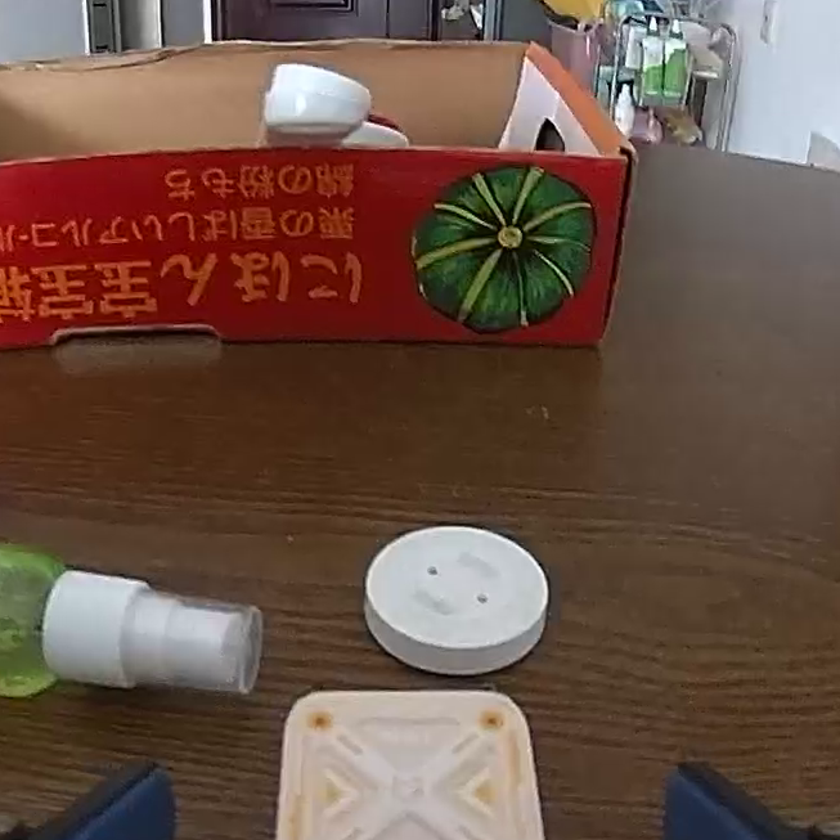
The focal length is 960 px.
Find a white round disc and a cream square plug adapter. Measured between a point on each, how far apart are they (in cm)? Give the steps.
White round disc: at (456, 606), depth ≈ 20.8 cm
Cream square plug adapter: at (407, 825), depth ≈ 13.7 cm
Gap across the image ≈ 3.0 cm
Depth gap = 20.8 − 13.7 = 7.1 cm
Total distance = √(gap across the image² + depth gap²) = √(3.0² + 7.1²) = 7.7 cm
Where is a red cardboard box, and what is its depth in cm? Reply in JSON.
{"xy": [176, 272], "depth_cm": 29.7}
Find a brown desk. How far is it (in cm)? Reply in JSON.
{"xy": [807, 549], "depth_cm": 24.4}
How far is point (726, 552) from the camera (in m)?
0.241
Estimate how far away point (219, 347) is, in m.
0.317
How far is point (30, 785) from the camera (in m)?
0.175
